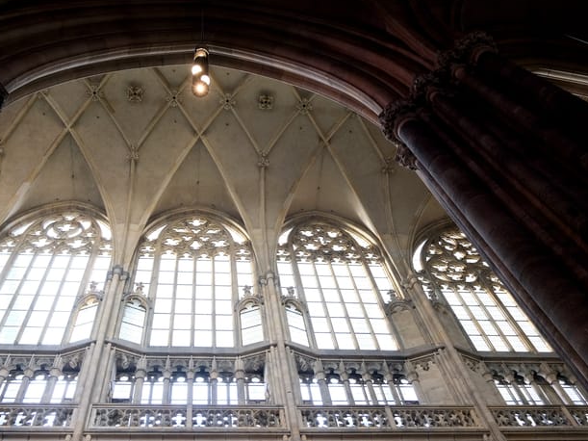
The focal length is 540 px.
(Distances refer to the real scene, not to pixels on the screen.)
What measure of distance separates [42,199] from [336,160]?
8524 mm

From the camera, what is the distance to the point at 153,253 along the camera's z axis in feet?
46.5

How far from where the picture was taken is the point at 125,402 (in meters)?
9.60

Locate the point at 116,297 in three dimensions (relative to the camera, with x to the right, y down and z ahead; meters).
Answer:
(-3.90, 1.68, 11.69)

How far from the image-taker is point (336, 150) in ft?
52.9

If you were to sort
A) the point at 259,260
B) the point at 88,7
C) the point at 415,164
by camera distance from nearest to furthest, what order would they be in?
the point at 415,164, the point at 88,7, the point at 259,260

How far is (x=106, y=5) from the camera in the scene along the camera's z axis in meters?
8.99

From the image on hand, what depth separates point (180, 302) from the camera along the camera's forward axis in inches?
495

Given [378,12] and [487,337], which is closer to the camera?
[378,12]

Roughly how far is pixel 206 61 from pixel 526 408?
26.5 feet

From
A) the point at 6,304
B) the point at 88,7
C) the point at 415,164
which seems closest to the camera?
the point at 415,164

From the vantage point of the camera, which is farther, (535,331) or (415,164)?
(535,331)

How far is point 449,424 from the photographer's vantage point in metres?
9.50

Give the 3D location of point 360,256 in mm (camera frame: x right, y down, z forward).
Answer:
(1813, 998, 15170)

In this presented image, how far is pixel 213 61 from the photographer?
984cm

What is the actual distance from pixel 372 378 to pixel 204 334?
3637 mm

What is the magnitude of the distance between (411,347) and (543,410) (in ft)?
8.94

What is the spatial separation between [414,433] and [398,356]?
2.34m

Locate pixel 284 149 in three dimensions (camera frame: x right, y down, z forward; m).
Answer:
(-0.30, -2.08, 16.02)

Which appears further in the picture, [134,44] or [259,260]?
[259,260]

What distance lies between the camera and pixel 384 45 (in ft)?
29.0

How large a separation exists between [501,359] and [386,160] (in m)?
6.86

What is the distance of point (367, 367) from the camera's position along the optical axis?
36.2ft
